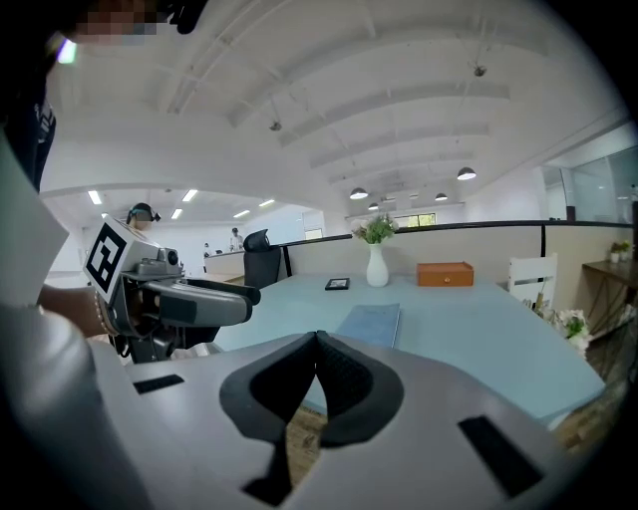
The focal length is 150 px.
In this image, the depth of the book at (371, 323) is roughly 0.38 metres.
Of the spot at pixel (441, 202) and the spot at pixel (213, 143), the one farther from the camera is the spot at pixel (441, 202).
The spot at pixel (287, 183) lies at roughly 3.53 metres from the camera.
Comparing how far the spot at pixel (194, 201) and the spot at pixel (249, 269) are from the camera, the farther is the spot at pixel (194, 201).
